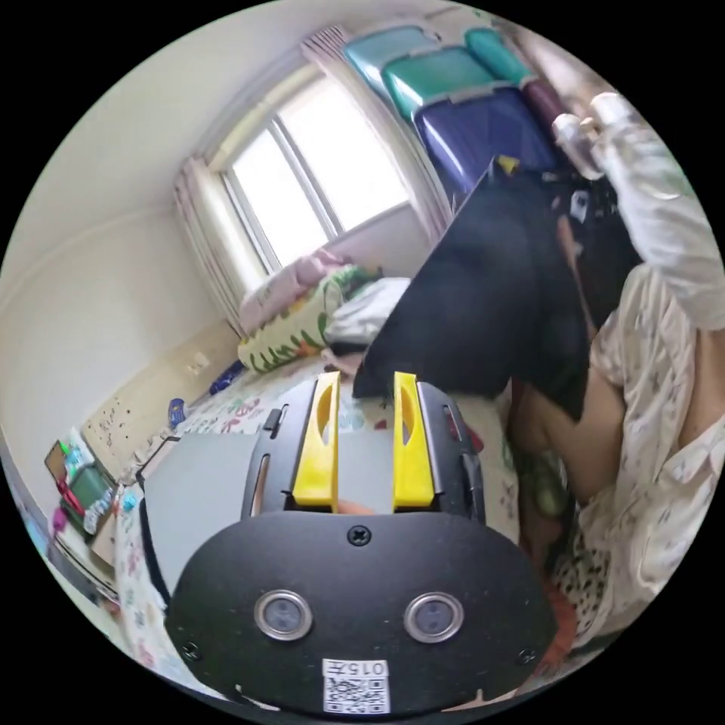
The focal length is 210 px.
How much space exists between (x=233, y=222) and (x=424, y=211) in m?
2.23

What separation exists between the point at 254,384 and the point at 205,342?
1702 millimetres

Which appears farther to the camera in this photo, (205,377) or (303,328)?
(205,377)

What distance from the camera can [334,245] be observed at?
160.6cm

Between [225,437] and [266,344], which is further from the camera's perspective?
[266,344]

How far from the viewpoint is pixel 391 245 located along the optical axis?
1.44m

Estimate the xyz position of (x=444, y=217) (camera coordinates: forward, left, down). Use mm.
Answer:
(1064, -494, -934)

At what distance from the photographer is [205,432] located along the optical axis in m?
1.08

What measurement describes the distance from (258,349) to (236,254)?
53.23 inches

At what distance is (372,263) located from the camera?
5.160 feet

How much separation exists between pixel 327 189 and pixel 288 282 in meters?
1.22

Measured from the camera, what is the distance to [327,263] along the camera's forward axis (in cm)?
126.0

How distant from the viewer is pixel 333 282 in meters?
1.10

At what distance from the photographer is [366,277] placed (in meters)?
1.32

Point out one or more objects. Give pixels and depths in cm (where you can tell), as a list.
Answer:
- black short sleeve shirt [482,303]
- window [317,174]
- flower-print bed sheet [227,411]
- grey flat board [205,482]: 54.8 cm

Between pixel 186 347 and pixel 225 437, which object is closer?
pixel 225 437

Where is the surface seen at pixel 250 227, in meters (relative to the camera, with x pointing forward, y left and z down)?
(2.042, 1.403, -1.723)

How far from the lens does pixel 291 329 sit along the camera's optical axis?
49.16 inches
